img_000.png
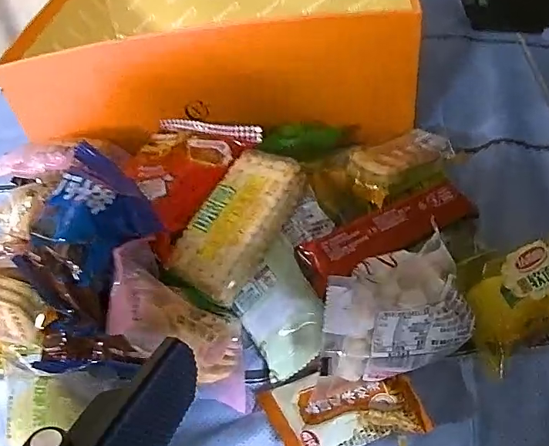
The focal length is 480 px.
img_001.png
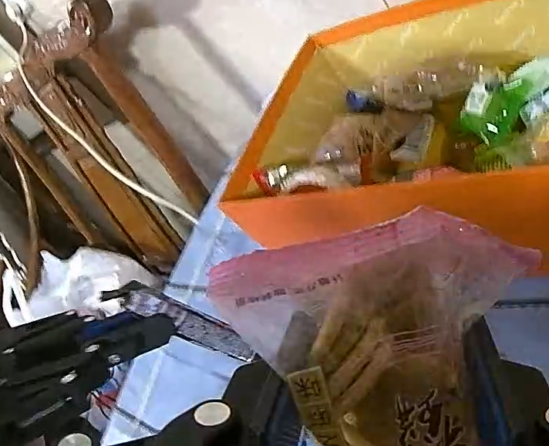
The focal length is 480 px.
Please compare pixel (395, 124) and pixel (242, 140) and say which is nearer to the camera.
Pixel (395, 124)
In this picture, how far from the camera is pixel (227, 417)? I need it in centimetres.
~8.1 centimeters
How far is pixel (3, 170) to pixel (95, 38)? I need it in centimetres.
~123.6 centimeters
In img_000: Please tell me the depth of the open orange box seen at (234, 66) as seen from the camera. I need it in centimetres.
~32.1 centimeters
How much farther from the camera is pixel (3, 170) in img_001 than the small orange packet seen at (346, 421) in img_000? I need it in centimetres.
130.9 centimeters
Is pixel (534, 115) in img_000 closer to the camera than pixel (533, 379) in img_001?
No
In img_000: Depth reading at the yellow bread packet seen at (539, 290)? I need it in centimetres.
~22.3 centimeters
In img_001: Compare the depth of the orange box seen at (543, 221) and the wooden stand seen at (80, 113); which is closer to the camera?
The orange box
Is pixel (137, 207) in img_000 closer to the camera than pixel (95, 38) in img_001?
Yes
